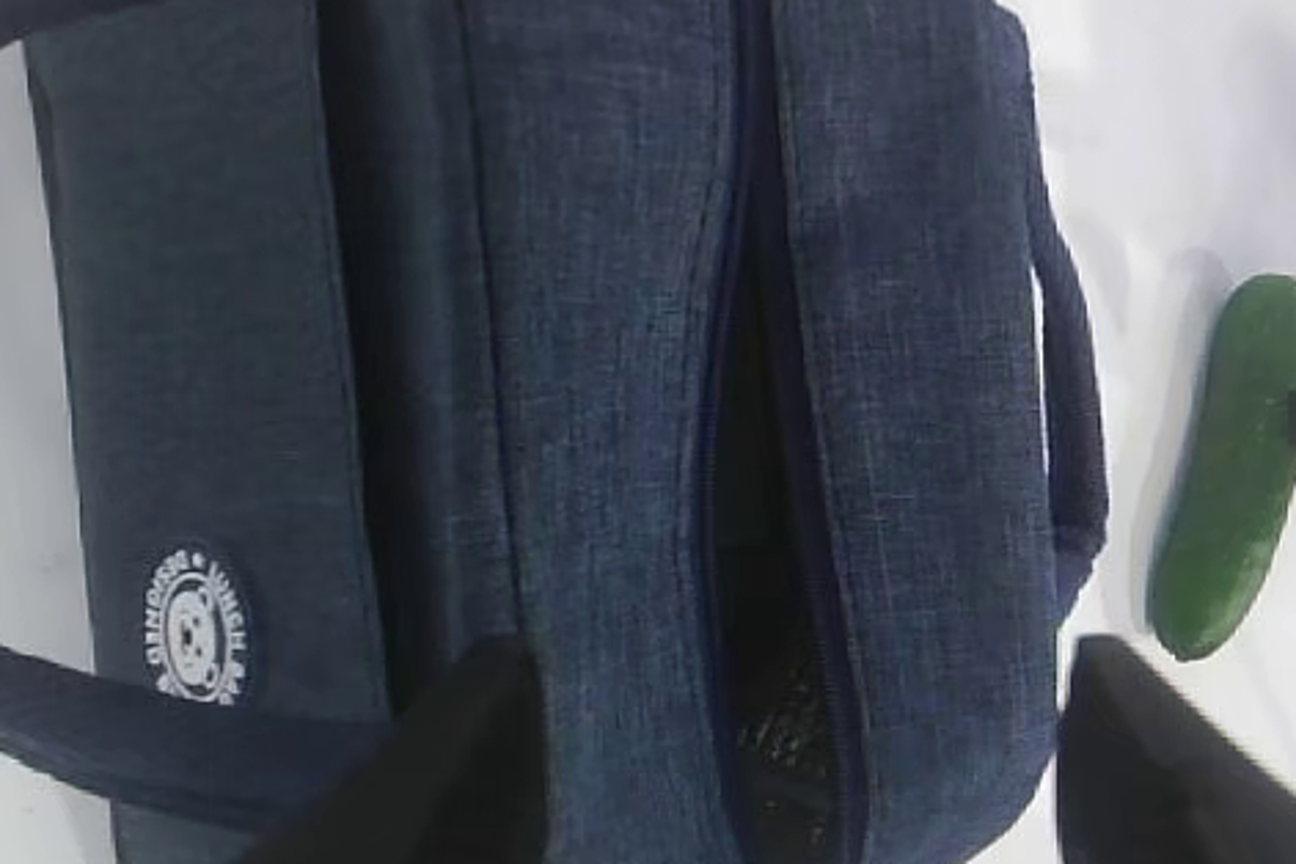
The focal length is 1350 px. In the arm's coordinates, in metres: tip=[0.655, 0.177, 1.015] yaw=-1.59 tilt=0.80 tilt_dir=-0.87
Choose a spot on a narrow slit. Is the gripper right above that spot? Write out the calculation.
Narrow slit: pixel (774, 584)
Spot straight below the gripper: (130, 608)
Gap right in the image ≈ 0.063 m
Gap up in the image ≈ 0.009 m
Image right, in the arm's axes = (cos(yaw), sin(yaw)) = (cos(-1.59), sin(-1.59)) = (-0.019, -1.000)
Image up, in the arm's axes = (-sin(yaw), cos(yaw)) = (1.000, -0.019)
Move = gap right × image right + gap up × image up = 0.063 × (-0.019, -1.000) + 0.009 × (1.000, -0.019) = (0.008, -0.063) m
Target = tip + move = (0.655, 0.177) + (0.008, -0.063) = (0.663, 0.114) m
Distance to move = √(0.008² + (-0.063)²) = 0.064 m
Lined up (within 0.02 m)? 0.064 ≥ 0.02, so no
